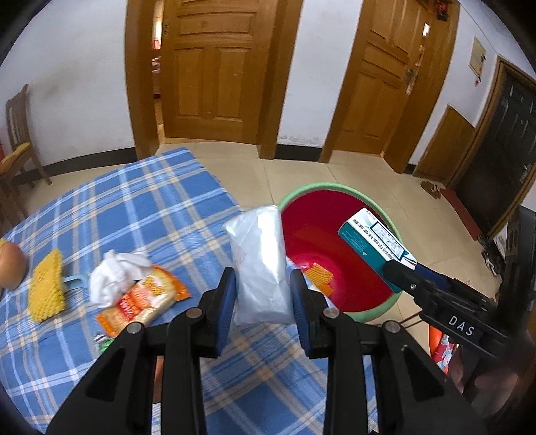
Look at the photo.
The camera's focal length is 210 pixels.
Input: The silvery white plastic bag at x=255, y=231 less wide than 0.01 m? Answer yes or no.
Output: No
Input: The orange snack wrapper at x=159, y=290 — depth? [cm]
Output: Around 17.2 cm.
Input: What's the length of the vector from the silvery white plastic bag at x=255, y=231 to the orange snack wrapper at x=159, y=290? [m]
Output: Straight line: 0.128 m.
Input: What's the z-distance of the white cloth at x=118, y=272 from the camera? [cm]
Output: The camera is 15.6 cm from the white cloth at x=118, y=272.
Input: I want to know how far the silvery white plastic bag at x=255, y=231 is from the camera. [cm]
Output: 11.6 cm.
